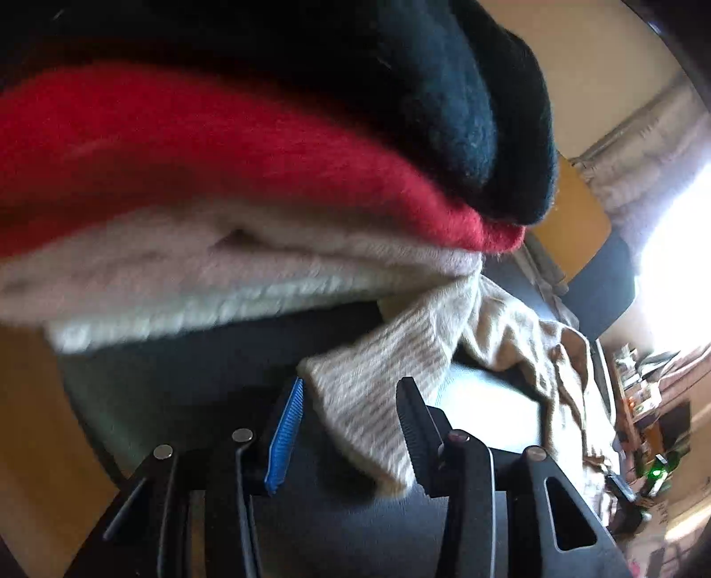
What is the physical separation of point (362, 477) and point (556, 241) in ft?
3.618

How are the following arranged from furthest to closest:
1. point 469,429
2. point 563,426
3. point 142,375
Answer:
point 563,426, point 469,429, point 142,375

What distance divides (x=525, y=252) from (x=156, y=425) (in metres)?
0.985

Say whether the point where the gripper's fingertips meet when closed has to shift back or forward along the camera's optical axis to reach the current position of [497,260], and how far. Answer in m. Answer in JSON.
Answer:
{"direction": "forward", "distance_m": 0.308}

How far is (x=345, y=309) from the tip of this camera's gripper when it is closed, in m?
0.066

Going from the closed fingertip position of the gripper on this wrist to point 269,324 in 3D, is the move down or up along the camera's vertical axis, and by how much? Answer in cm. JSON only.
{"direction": "up", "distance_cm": 2.5}

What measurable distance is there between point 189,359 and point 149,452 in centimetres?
5.1

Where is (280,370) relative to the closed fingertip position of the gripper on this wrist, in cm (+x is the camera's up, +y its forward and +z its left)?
(0.1, 0.9, 3.7)

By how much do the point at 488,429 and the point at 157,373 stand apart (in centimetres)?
23.9

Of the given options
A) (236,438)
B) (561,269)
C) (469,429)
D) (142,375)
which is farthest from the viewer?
(561,269)

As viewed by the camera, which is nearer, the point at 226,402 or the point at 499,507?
the point at 226,402

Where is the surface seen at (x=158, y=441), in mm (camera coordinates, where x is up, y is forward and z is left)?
(-59, 88, 85)

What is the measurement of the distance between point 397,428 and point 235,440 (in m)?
0.084

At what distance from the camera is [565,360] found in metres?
0.307

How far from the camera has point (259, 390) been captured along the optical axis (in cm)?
12.8

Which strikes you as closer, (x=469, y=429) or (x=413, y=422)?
(x=413, y=422)

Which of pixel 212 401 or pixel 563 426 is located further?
pixel 563 426

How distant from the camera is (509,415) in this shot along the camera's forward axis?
22.0cm

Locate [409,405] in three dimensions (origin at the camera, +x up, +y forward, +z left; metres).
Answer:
(-0.037, 0.097, -0.022)

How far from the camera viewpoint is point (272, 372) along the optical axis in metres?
0.137

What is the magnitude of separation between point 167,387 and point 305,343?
0.082 meters

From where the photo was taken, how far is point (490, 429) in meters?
0.196

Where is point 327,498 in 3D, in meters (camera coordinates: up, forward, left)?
(-0.096, 0.112, 0.011)

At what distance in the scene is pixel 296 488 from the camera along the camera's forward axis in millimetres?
109

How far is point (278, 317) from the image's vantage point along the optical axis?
0.517 feet

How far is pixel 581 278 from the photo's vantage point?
824mm

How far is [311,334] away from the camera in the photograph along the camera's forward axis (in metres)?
0.163
